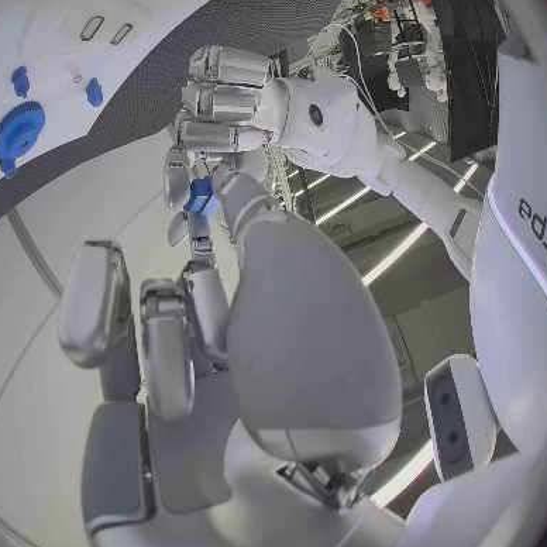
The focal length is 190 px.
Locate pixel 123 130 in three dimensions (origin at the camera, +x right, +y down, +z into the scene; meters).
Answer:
(-0.343, -0.268, 0.301)

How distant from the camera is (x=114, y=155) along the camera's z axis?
2.434ft

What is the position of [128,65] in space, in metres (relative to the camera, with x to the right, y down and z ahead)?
(-0.175, -0.212, 0.135)

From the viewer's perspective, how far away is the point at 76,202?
594 millimetres

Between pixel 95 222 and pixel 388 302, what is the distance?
334.3cm

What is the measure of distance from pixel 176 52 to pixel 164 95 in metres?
0.15

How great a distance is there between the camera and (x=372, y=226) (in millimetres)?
3552

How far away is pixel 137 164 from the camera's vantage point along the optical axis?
874mm

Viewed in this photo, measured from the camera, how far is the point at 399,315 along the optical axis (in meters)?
2.46

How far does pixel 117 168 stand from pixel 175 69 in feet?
2.97

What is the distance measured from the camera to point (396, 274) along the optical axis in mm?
2707

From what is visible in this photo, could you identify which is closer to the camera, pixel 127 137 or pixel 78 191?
pixel 127 137

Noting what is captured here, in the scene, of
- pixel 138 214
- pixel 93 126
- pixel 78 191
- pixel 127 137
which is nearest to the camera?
pixel 93 126

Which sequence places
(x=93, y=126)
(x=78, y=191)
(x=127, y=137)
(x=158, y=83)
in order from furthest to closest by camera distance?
(x=78, y=191), (x=127, y=137), (x=158, y=83), (x=93, y=126)

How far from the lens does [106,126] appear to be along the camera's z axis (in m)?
0.22

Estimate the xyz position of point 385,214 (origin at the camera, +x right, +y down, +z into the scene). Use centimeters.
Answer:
(222.5, -87.2, 337.5)

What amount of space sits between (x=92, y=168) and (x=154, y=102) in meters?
0.79

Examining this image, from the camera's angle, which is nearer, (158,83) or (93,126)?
(93,126)

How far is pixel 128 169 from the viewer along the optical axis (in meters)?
0.83

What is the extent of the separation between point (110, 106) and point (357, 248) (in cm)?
393.7

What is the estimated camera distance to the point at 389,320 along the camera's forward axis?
2513 millimetres

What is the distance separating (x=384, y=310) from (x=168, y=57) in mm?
3100

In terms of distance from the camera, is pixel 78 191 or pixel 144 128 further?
pixel 78 191
